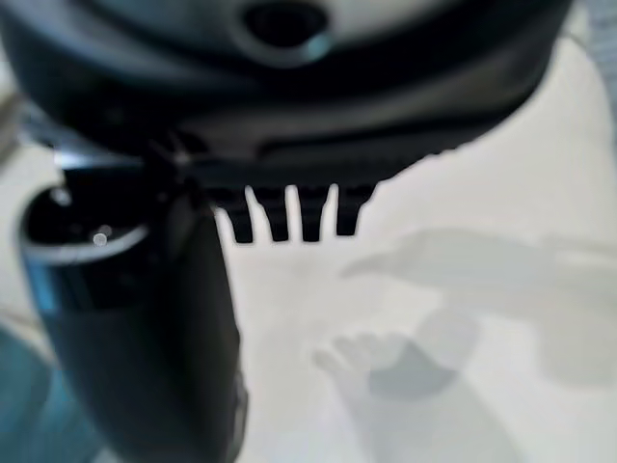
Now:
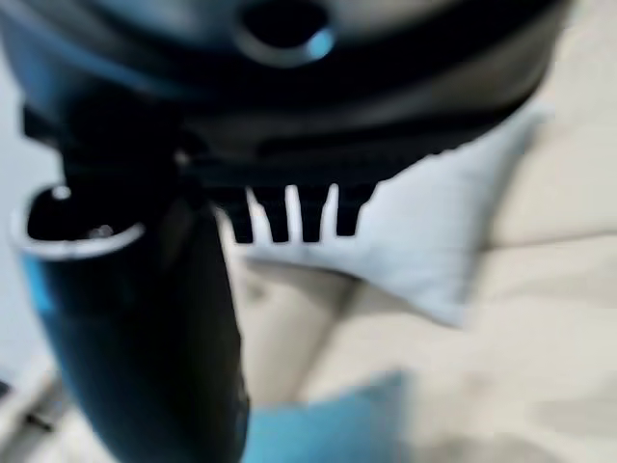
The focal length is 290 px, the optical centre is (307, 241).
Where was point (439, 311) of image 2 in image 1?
hidden
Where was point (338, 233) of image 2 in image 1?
on the gripper
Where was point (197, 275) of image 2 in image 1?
on the gripper
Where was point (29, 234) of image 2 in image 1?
on the gripper
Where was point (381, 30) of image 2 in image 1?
on the gripper
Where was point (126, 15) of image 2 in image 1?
on the gripper
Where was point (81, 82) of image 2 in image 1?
on the gripper
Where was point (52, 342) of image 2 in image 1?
on the gripper
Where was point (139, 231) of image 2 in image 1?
on the gripper
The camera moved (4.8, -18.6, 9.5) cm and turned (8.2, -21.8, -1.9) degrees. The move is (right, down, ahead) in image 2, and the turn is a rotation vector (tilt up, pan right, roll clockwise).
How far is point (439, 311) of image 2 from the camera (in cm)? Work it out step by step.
In image 1: hidden, so can't triangulate
Depth by eye ≈ 37.4 cm
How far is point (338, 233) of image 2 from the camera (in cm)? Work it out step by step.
In image 1: it moves with the camera, so can't triangulate
Depth by eye ≈ 13.7 cm
